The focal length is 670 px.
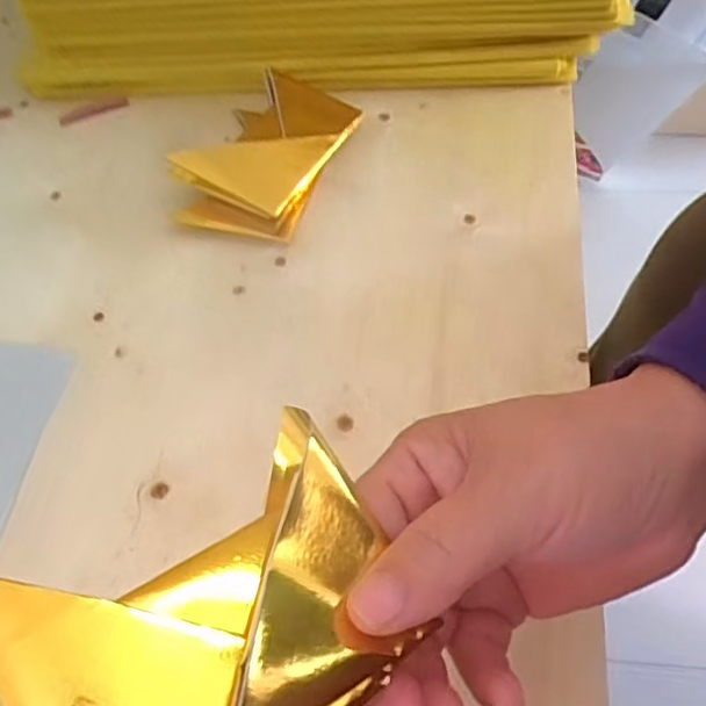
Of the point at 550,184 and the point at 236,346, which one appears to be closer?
the point at 236,346

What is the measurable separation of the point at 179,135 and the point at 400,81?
148 mm

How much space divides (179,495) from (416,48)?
0.306m

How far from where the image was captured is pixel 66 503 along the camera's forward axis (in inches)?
12.47

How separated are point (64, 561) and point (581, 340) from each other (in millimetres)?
265

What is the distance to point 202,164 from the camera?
382 millimetres

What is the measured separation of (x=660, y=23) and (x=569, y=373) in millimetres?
578

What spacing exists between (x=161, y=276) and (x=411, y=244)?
0.464ft

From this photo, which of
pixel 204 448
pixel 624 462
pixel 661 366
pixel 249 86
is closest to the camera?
pixel 624 462

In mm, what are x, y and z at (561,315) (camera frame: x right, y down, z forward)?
(108, -19, 348)

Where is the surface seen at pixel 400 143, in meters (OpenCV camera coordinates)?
(0.029, -0.129, 0.416)

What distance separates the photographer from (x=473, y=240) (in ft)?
1.227

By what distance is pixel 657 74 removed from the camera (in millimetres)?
784

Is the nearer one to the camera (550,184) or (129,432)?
(129,432)

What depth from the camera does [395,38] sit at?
422mm

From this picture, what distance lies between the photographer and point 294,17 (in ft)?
1.367

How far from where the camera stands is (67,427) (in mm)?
340

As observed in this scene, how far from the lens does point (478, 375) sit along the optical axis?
0.330 m

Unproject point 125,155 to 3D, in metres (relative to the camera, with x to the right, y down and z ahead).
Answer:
(-0.143, -0.125, 0.426)

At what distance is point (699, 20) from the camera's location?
73.7cm

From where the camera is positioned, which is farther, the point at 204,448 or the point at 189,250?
the point at 189,250

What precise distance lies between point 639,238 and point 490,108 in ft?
2.139

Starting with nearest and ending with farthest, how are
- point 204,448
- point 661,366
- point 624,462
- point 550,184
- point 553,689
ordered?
point 624,462, point 661,366, point 553,689, point 204,448, point 550,184
